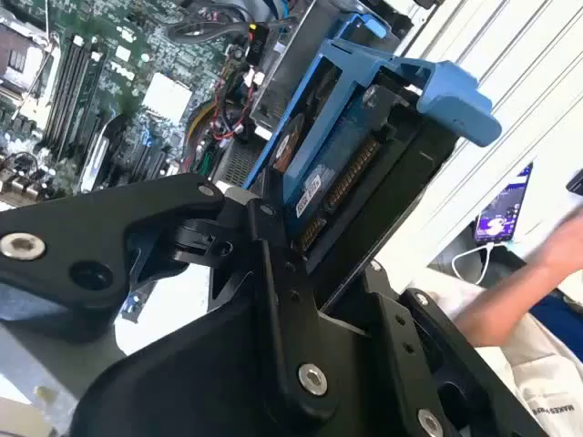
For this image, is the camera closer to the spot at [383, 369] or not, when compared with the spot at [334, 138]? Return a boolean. True
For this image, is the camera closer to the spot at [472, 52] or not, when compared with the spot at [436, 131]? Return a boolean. False
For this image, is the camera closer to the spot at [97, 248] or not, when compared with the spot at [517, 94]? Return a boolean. True
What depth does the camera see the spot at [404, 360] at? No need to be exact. Looks like 8 centimeters.
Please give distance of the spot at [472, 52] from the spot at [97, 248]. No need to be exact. Around 46 centimeters.
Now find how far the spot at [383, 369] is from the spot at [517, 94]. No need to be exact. My estimate is 47 centimeters.
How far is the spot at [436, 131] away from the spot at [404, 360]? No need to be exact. It comes to 6 centimeters.
